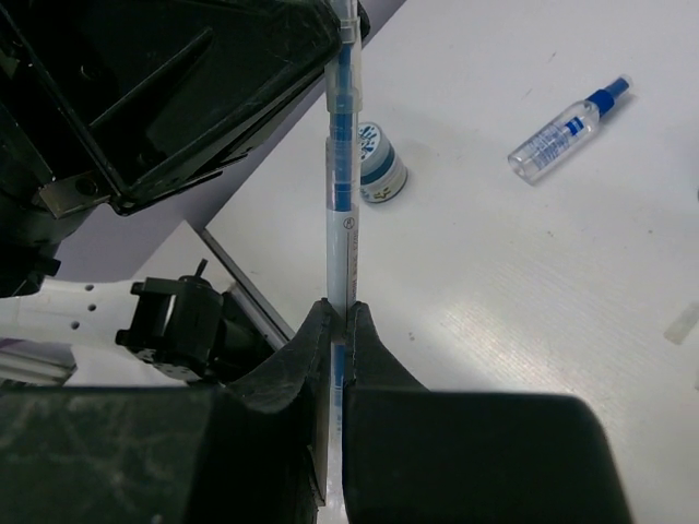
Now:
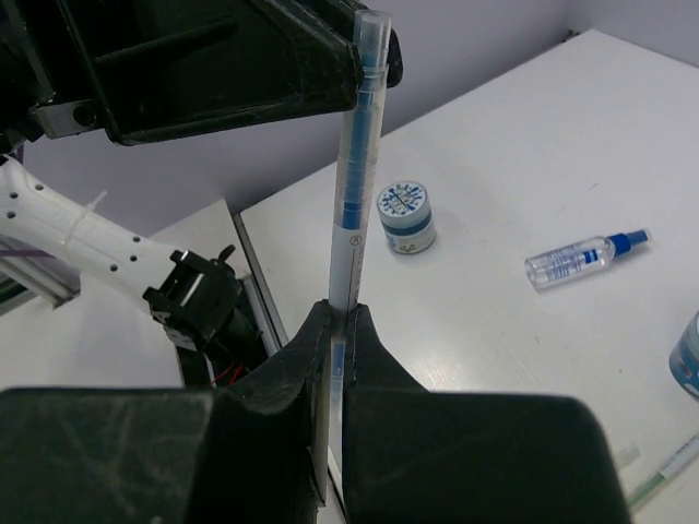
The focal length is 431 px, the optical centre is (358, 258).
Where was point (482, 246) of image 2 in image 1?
[458, 162]
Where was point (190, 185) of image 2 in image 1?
[144, 217]
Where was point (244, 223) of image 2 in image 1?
[212, 235]
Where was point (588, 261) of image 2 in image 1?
[573, 132]
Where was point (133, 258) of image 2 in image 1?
[92, 307]
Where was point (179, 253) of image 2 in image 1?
[139, 284]
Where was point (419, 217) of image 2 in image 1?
[381, 157]
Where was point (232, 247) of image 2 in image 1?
[204, 261]
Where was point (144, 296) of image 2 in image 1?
[117, 341]
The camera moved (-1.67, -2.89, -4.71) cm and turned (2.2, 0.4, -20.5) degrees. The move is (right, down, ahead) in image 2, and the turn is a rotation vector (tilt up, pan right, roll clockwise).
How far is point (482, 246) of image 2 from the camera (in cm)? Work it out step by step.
In image 1: (458, 162)
Lens distortion: small
Without the rotation = (458, 162) rotated by (-2.2, -0.4, 20.5) degrees = (478, 219)
Disparity in y = 219 − 246 = -27 px
Pixels from centre = 219 − 258 = -39 px
Depth = (focal length × move down − pixels from centre × move ahead) ÷ disparity = (431 × (-2.89) − (-39) × (-4.71)) ÷ (-27) = (-1245.59 − 183.69) ÷ (-27) = -1429.28 ÷ (-27) = 52.9 cm
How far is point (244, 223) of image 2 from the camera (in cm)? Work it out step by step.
In image 1: (212, 235)
Lens distortion: small
Without the rotation = (212, 235) rotated by (-2.2, -0.4, 20.5) degrees = (224, 201)
Disparity in y = 201 − 223 = -22 px
Pixels from centre = 201 − 258 = -57 px
Depth = (focal length × move down − pixels from centre × move ahead) ÷ disparity = (431 × (-2.89) − (-57) × (-4.71)) ÷ (-22) = (-1245.59 − 268.47) ÷ (-22) = -1514.06 ÷ (-22) = 68.8 cm
